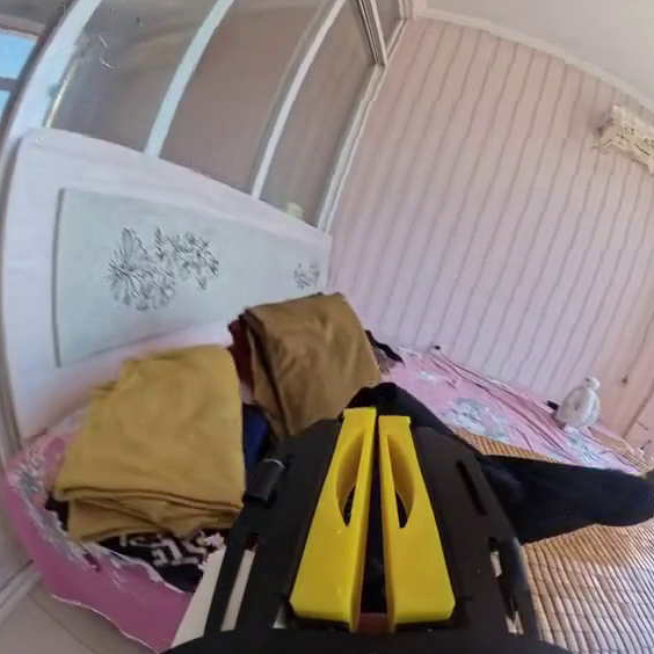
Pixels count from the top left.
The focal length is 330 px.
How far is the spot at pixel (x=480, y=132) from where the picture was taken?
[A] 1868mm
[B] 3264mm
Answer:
[A] 1868mm
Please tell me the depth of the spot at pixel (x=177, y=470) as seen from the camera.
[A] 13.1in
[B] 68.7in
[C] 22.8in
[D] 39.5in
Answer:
[A] 13.1in
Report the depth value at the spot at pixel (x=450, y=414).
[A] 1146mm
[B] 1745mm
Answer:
[A] 1146mm
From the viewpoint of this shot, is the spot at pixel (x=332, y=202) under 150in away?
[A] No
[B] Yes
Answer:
[B] Yes
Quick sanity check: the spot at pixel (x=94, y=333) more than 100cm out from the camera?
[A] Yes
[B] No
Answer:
[B] No
